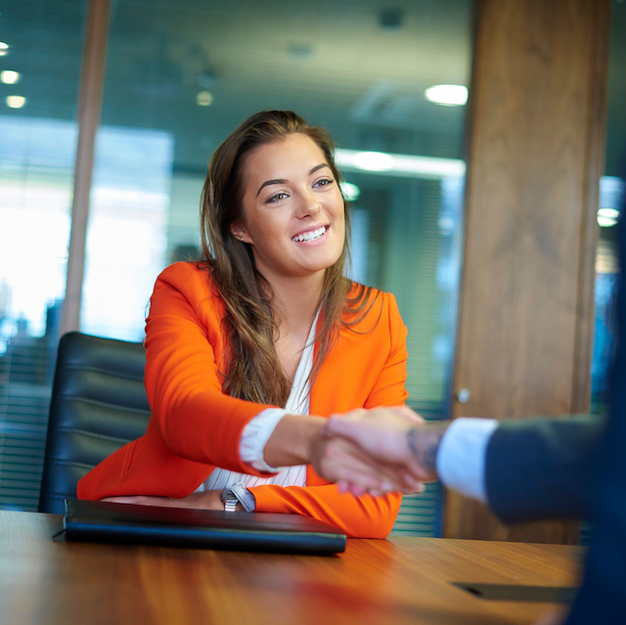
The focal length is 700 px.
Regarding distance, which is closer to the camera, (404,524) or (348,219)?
(348,219)

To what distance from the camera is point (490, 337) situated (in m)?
2.96

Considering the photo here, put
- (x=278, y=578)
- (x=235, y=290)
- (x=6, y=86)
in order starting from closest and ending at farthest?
(x=278, y=578) → (x=235, y=290) → (x=6, y=86)

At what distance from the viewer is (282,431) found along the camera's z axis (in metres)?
0.96

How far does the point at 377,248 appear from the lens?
298 cm

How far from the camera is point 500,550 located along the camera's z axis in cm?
115

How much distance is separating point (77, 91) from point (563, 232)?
82.8 inches

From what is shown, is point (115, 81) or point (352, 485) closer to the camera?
point (352, 485)

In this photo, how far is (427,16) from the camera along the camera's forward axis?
3.08 metres

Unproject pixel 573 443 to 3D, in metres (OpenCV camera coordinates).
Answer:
(0.21, 0.11, 0.56)

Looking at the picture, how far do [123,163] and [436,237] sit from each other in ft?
4.39

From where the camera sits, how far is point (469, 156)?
3012 mm

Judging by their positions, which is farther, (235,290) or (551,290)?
(551,290)

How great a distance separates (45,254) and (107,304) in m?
0.31

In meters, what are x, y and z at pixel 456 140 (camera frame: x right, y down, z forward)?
(0.63, -0.75, 3.07)

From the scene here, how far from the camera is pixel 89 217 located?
280cm

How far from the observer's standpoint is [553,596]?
2.65 feet

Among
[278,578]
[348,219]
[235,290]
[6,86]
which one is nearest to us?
[278,578]

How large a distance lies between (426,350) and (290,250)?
1.49 meters

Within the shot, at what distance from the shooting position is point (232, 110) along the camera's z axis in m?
2.91

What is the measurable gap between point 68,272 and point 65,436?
4.10 feet

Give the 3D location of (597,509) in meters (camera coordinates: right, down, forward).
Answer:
(0.14, 0.10, 0.35)

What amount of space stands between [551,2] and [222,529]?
295 centimetres
